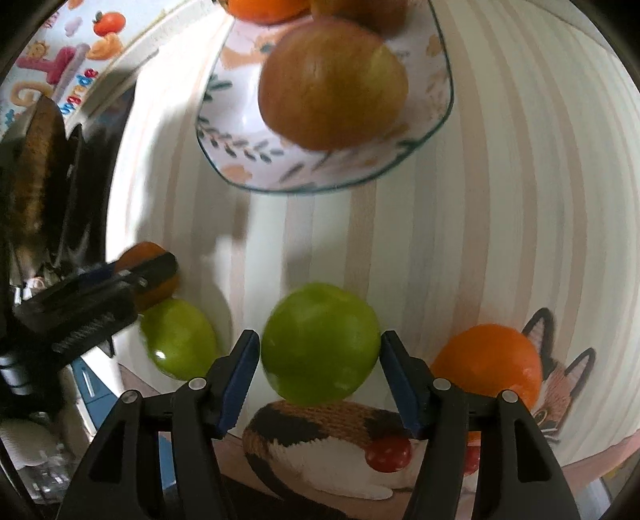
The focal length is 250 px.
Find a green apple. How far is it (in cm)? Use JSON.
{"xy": [321, 338], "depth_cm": 8.9}
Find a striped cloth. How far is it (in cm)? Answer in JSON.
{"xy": [514, 213], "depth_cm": 10.3}
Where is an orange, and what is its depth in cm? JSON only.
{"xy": [143, 251], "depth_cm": 13.9}
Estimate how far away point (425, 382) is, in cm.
7.2
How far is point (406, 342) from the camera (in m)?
0.129
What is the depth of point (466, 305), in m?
0.117
